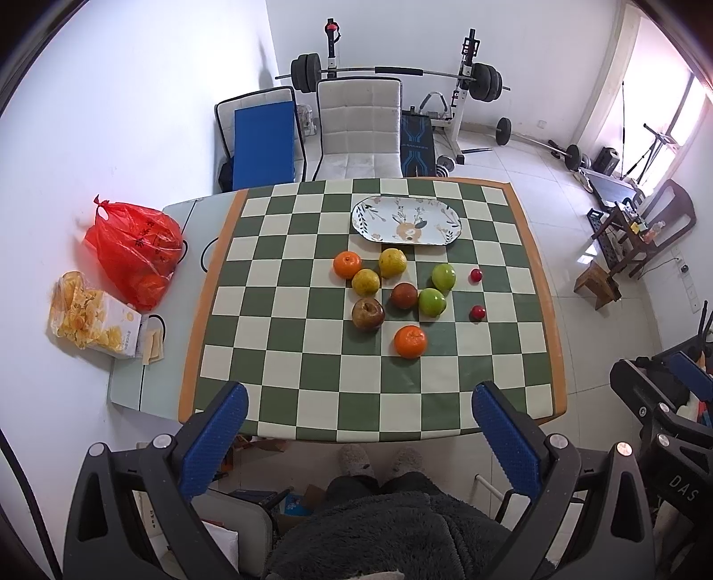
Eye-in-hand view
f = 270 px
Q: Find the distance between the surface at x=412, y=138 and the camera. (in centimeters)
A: 169
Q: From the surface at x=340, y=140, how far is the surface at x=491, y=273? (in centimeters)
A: 103
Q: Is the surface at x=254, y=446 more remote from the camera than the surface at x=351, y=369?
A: Yes
